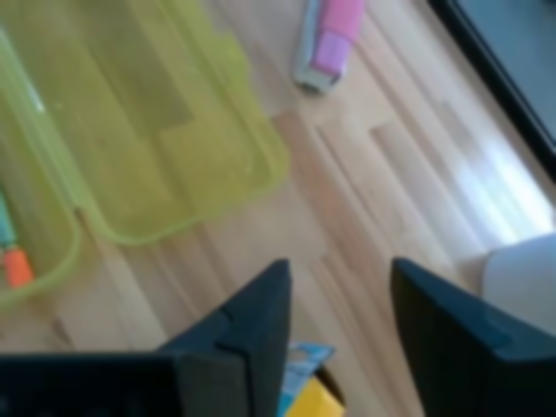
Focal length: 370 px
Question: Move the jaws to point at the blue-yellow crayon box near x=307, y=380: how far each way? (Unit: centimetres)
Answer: Left 1.2 cm, down 8.6 cm

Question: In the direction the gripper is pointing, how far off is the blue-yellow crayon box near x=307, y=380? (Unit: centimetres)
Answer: Roughly 4.5 cm

